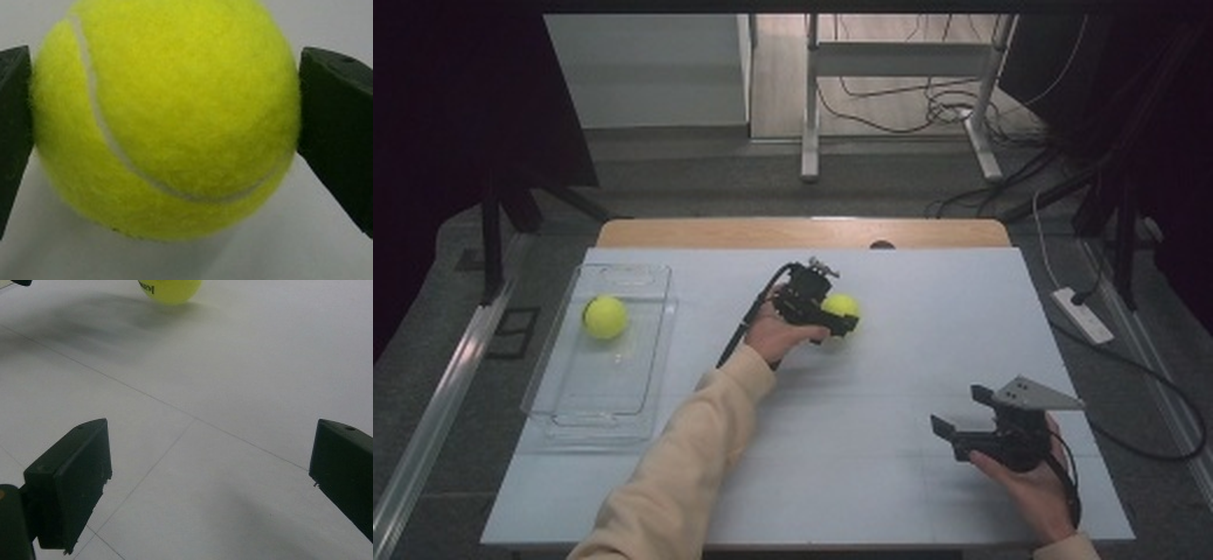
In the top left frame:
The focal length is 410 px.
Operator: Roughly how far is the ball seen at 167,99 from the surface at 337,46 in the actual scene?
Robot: 0.124 metres
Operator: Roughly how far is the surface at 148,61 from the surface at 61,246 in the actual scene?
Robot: 0.072 metres
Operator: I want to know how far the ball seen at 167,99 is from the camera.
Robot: 0.086 metres
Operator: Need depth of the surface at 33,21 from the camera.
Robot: 0.148 metres
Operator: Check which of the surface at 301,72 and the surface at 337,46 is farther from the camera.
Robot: the surface at 337,46
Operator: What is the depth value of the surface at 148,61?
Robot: 0.087 metres
